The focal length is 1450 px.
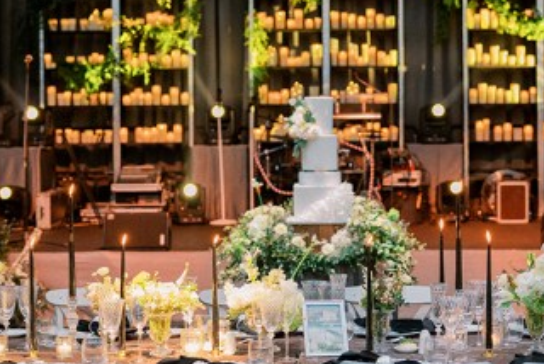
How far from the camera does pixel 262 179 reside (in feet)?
42.6

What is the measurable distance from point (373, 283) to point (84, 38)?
931 centimetres

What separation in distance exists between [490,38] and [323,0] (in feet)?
5.37

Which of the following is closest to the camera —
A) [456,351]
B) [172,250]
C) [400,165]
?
[456,351]

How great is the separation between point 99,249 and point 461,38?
15.5 ft

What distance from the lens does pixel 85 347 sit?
4752mm

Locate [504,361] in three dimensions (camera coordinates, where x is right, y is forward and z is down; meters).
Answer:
(0.73, 4.57, 0.56)

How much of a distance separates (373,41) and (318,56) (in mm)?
673

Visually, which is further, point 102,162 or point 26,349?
point 102,162

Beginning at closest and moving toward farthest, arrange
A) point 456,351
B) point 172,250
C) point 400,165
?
point 456,351
point 172,250
point 400,165

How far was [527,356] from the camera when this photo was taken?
4.45m

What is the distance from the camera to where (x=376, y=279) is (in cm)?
503

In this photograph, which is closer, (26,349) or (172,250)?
(26,349)

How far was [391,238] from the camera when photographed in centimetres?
774

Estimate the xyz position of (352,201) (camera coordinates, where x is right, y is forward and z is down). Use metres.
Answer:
(0.46, 8.24, 0.11)

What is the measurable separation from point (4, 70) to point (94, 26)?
1.01 meters

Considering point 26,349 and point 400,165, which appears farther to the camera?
point 400,165

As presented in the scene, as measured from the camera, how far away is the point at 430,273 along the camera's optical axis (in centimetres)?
1018

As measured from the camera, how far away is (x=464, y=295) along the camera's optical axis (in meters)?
4.77

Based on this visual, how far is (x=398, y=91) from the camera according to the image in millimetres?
13373

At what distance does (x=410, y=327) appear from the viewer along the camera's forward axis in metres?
5.17

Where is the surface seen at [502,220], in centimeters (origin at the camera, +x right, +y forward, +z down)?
(199, 1251, 33)

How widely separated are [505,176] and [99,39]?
4.05 metres
